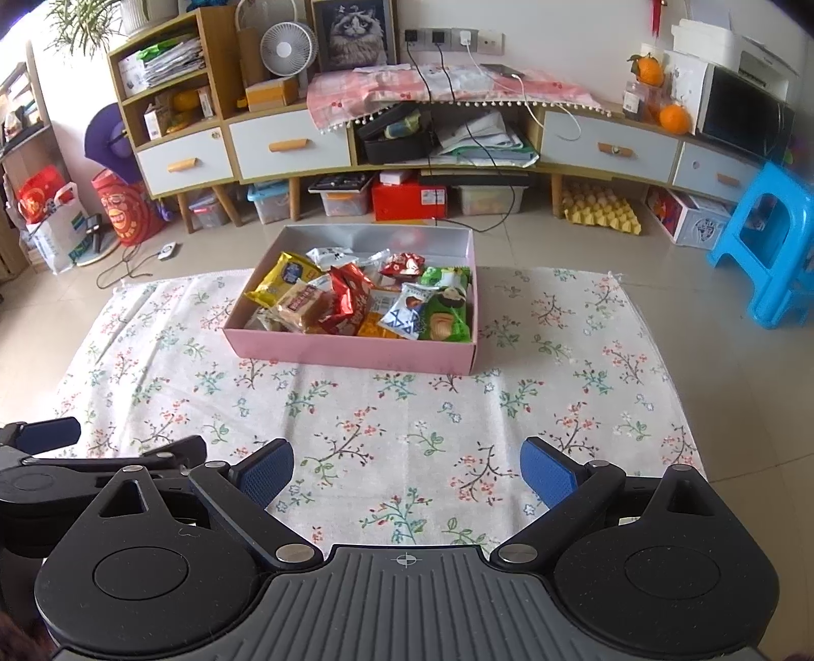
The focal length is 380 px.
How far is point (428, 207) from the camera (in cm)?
110.3
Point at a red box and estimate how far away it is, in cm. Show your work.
Pixel: (411, 200)
Opposite edges: (373, 201), (447, 199)
Size in the image = sqrt((447 - 373)^2 + (201 - 199)^2) = 74 px
Actual size ≈ 22.5 cm
Depth = focal length * actual size / size in the image = 380 * 22.5 / 74 = 115.5 cm
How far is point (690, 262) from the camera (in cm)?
99.4
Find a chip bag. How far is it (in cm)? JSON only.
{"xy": [292, 267], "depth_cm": 39.8}
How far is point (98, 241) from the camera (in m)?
1.210
